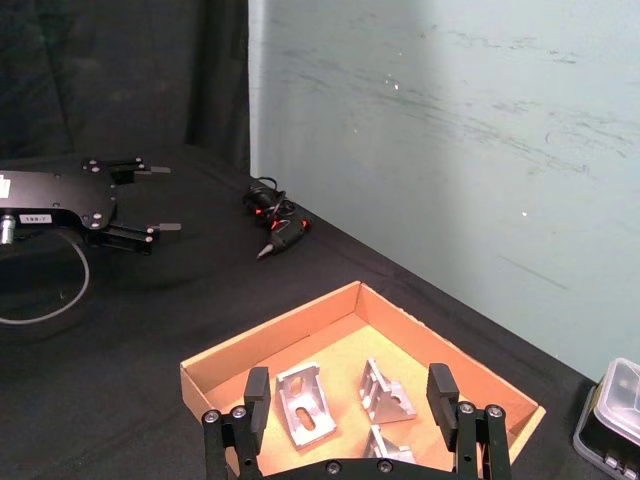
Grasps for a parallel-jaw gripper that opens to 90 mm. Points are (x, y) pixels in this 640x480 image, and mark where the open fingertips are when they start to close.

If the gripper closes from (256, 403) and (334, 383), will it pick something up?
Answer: Yes

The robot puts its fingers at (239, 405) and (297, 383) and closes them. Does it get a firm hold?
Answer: No

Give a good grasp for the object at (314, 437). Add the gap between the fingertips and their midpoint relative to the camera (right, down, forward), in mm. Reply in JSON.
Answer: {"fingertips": [[255, 411], [340, 385]], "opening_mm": 73, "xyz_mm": [-15, 124, 309]}

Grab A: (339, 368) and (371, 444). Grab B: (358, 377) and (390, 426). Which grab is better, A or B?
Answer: B

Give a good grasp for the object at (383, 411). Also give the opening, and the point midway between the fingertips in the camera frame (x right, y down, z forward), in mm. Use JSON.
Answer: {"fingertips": [[361, 367], [401, 435]], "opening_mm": 67, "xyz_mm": [50, 129, 320]}

